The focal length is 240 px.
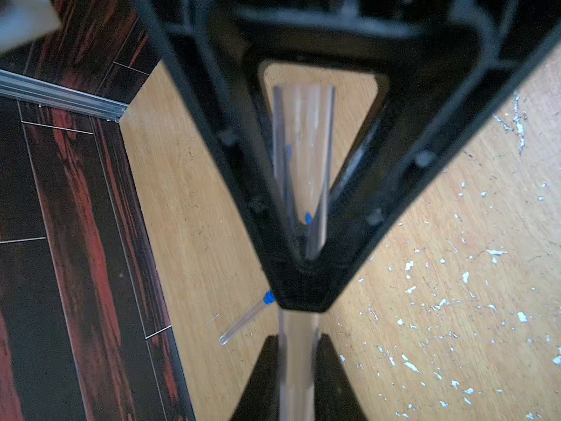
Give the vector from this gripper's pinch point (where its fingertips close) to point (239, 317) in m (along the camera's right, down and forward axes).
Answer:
(-0.070, 0.107, 0.282)

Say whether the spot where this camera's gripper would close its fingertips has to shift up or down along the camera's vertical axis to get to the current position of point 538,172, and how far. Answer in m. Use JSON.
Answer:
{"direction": "up", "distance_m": 0.081}

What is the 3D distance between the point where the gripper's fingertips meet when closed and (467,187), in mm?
219

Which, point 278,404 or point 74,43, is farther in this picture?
point 74,43

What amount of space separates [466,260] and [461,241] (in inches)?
0.68

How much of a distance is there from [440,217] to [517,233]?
0.06 meters

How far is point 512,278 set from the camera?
19.5cm

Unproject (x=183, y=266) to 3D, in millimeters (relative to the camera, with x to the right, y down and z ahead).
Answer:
(-179, 99, 451)

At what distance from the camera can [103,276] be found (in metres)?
0.48

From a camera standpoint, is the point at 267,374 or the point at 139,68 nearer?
the point at 267,374

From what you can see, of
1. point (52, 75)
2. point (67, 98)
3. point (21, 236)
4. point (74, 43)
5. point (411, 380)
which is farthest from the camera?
point (67, 98)

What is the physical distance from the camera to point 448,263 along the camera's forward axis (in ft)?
0.73

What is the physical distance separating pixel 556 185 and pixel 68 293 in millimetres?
669

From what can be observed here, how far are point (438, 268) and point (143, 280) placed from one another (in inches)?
21.80

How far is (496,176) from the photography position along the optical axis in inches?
7.84

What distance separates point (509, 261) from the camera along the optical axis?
196 millimetres

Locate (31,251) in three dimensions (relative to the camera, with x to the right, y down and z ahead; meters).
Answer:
(-0.418, 0.065, 0.424)

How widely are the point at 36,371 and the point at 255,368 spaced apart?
50.1 centimetres

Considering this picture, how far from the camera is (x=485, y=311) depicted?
206 millimetres

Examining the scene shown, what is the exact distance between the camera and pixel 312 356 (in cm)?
8.5

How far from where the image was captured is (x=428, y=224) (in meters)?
0.23

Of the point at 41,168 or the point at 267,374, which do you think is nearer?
the point at 267,374

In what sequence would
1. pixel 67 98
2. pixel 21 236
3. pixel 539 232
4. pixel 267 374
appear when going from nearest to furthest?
pixel 267 374 → pixel 539 232 → pixel 21 236 → pixel 67 98

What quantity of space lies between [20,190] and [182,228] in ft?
0.93

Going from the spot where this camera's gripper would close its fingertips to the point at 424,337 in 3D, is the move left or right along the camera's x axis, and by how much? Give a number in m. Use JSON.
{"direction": "right", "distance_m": 0.144}

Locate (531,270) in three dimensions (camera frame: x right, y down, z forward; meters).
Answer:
(0.215, 0.048, 0.188)

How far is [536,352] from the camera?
0.615 feet
